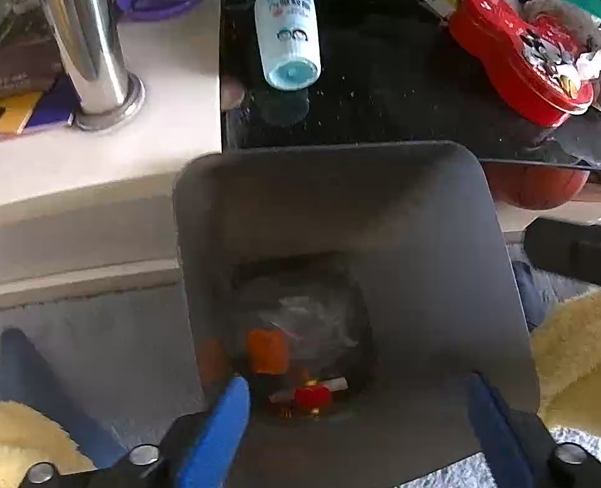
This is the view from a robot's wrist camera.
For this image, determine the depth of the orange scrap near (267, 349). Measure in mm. Maybe 184 millimeters.
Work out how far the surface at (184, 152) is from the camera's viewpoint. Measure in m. 0.22 meters or so.
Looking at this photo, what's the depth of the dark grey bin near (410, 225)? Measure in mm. Its depth is about 215 millimeters.
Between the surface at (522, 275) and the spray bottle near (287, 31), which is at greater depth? The surface at (522, 275) is more distant.
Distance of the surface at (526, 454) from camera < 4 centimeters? no
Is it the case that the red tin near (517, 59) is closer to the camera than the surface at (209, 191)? no
